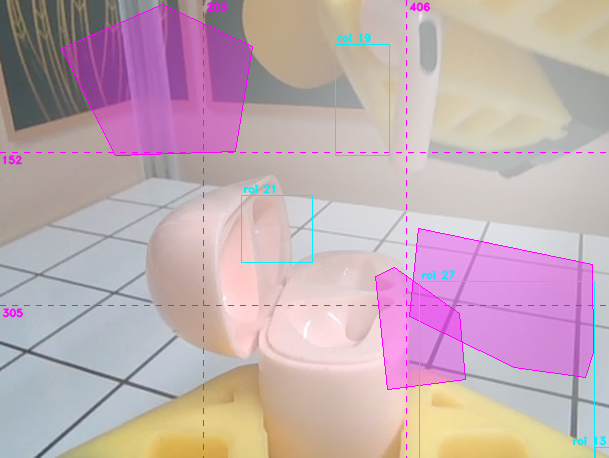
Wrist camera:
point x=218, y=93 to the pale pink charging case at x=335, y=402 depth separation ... 78 cm
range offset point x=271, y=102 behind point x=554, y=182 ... 13 cm
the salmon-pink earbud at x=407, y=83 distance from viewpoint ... 9 cm
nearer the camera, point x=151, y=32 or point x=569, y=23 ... point x=569, y=23
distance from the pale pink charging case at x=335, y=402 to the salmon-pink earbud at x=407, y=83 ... 5 cm
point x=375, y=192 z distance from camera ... 79 cm
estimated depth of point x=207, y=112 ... 87 cm
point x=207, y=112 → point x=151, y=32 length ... 14 cm
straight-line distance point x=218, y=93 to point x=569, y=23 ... 80 cm
